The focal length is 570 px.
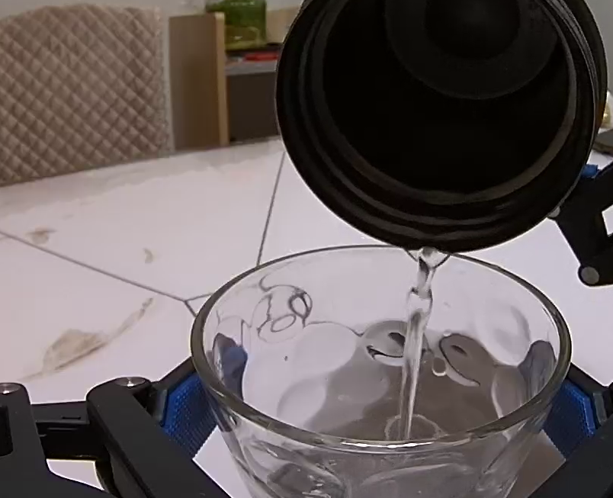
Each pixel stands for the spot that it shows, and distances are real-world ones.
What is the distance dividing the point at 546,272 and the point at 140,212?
1.027 feet

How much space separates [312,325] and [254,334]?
0.054 feet

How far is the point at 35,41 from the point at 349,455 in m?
1.17

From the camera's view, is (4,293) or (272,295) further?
(4,293)

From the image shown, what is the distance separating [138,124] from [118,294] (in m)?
0.93

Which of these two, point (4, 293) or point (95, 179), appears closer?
point (4, 293)

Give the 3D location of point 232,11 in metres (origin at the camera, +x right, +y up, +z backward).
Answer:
(-0.170, 0.511, -1.169)

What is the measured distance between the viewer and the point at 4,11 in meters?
1.08

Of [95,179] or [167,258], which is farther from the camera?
[95,179]

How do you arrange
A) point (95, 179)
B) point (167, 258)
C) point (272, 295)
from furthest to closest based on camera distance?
1. point (95, 179)
2. point (167, 258)
3. point (272, 295)

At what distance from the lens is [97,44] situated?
108.8 centimetres

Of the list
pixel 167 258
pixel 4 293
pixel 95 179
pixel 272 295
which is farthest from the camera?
pixel 95 179

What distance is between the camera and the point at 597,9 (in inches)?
44.36

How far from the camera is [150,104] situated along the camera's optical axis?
117.6 cm

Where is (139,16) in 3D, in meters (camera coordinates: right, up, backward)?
(-0.368, 0.486, -1.117)

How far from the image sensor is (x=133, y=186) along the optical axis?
521 mm

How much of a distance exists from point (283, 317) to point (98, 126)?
1.11 meters

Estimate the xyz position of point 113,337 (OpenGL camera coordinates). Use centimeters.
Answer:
(-10.1, -4.6, -28.6)

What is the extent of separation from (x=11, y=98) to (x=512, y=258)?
103.3cm

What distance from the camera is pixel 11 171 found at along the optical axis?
1055 millimetres

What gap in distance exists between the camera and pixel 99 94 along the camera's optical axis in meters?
1.11

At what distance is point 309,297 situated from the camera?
0.472 ft

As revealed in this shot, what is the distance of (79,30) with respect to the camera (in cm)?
106.4
